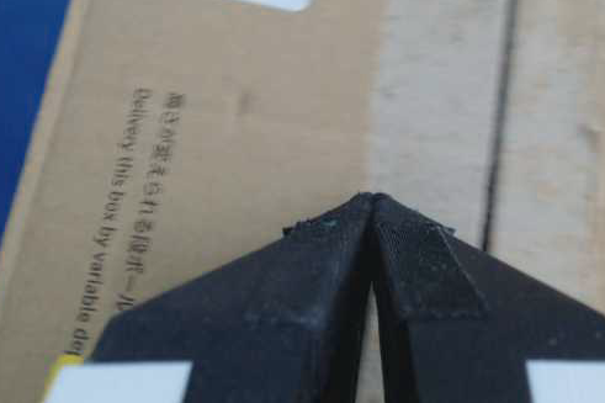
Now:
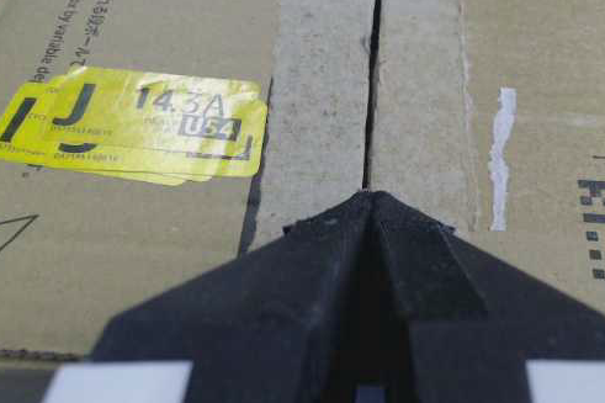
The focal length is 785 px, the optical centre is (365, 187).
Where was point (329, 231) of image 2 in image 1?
on the gripper
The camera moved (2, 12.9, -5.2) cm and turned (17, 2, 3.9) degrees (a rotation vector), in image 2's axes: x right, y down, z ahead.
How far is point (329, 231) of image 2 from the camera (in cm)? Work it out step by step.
In image 1: it moves with the camera, so can't triangulate
Depth ≈ 12.6 cm
